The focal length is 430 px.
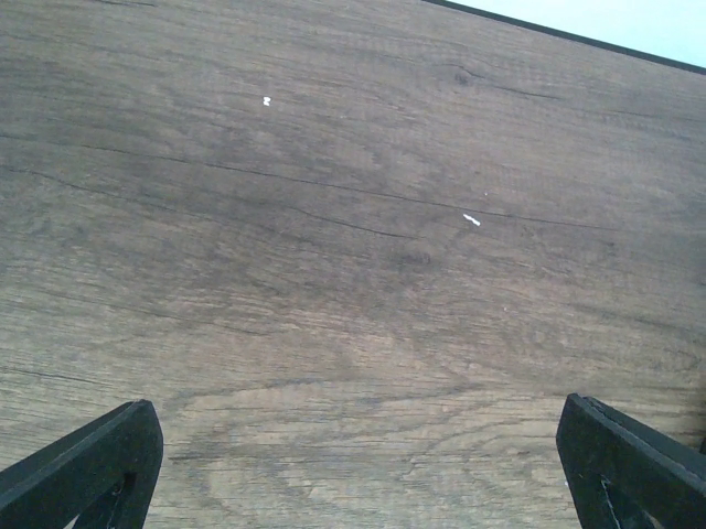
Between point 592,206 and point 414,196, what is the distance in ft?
0.526

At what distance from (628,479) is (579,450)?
15 millimetres

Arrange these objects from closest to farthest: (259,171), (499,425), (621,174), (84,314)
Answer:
(84,314) → (499,425) → (259,171) → (621,174)

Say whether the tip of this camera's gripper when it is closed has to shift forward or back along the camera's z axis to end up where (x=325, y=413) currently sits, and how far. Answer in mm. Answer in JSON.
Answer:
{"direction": "forward", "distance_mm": 162}

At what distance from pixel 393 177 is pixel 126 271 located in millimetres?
196

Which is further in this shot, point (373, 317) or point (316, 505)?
point (373, 317)

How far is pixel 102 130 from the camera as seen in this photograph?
0.967ft

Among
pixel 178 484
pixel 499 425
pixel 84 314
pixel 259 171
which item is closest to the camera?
pixel 178 484

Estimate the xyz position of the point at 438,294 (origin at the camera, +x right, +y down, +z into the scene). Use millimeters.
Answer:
(57, 19, 302)

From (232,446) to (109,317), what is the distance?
10.4cm

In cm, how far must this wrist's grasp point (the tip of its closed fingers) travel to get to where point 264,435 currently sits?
17.1

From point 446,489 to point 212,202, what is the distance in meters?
0.236

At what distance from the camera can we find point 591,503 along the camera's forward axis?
83 mm

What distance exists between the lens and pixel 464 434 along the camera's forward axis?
0.270 m

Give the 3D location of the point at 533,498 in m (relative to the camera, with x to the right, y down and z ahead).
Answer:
(0.108, 0.142, 0.264)

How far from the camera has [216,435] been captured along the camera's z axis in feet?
0.789

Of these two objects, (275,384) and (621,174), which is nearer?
(275,384)

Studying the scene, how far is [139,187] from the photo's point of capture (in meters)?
0.285

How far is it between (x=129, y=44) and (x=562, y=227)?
367 millimetres

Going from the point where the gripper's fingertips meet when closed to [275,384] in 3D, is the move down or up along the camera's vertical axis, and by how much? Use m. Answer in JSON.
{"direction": "down", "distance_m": 0.034}

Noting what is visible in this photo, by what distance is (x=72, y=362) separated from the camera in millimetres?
239

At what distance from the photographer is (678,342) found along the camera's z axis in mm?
331

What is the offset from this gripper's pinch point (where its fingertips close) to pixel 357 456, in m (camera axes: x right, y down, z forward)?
(0.000, 0.076, 0.157)

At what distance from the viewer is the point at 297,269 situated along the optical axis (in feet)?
0.943

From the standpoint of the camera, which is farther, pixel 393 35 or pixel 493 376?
pixel 393 35

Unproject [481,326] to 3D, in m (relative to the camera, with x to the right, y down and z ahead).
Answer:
(0.086, 0.041, 0.300)

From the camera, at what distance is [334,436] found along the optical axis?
25.3cm
